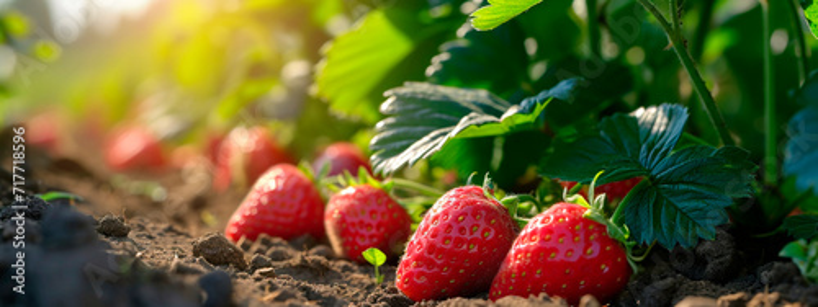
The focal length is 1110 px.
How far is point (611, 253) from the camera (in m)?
0.335
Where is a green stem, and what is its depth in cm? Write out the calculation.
Location: (416, 186)
Edges: (391, 180), (442, 195)
Span in pixels = √((442 - 391)² + (195 - 180)²) = 53 px
Real span ≈ 2.0 cm
Depth = focal length · real span / span in pixels = 1110 · 2.0 / 53 = 41.9 cm
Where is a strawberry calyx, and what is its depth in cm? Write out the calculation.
Location: (611, 221)
Edges: (578, 185), (643, 258)
Span in pixels = √((643 - 578)² + (258 - 185)²) = 98 px
Real span ≈ 3.0 cm
Depth = focal length · real span / span in pixels = 1110 · 3.0 / 98 = 34.0 cm
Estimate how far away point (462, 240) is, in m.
0.346
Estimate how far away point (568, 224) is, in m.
0.335
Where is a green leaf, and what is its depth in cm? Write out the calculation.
Location: (666, 170)
Edges: (561, 141), (748, 195)
Span in pixels = √((748 - 561)² + (195 - 141)²) = 195 px
Real span ≈ 6.1 cm
Depth = focal length · real span / span in pixels = 1110 · 6.1 / 195 = 34.7 cm
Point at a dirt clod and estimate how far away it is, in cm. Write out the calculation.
Location: (218, 250)
Edges: (193, 242), (246, 263)
Span in pixels = √((246 - 193)² + (263 - 242)²) = 57 px
Real span ≈ 1.8 cm
Depth = focal length · real span / span in pixels = 1110 · 1.8 / 57 = 35.1 cm
